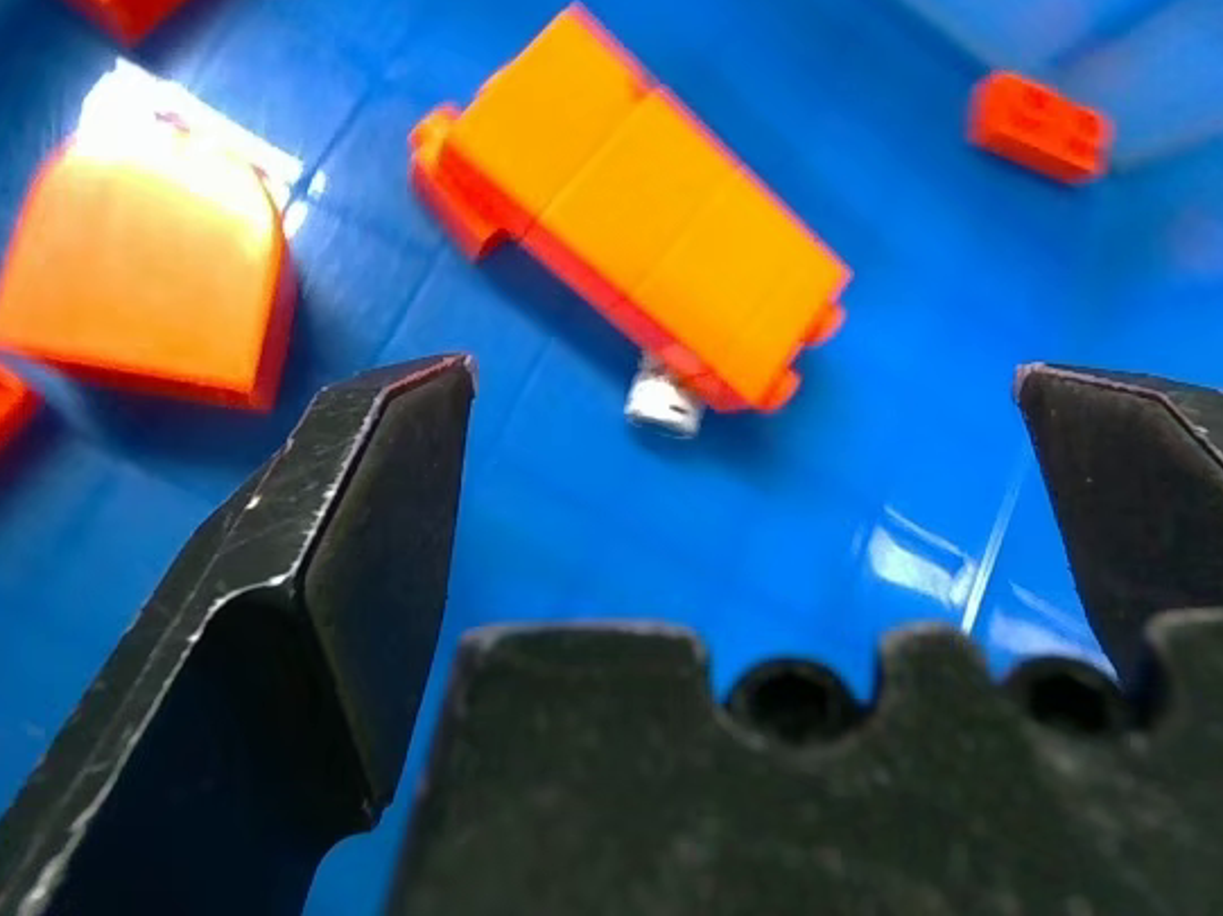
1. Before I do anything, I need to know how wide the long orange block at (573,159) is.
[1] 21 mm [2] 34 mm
2
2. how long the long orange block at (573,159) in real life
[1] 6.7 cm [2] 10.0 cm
1
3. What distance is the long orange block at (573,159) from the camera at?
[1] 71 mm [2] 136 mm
2
